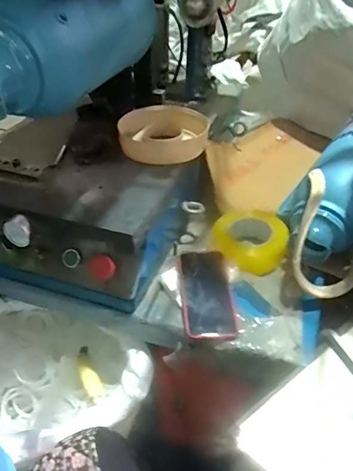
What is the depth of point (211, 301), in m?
0.661
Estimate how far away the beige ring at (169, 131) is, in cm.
73.5
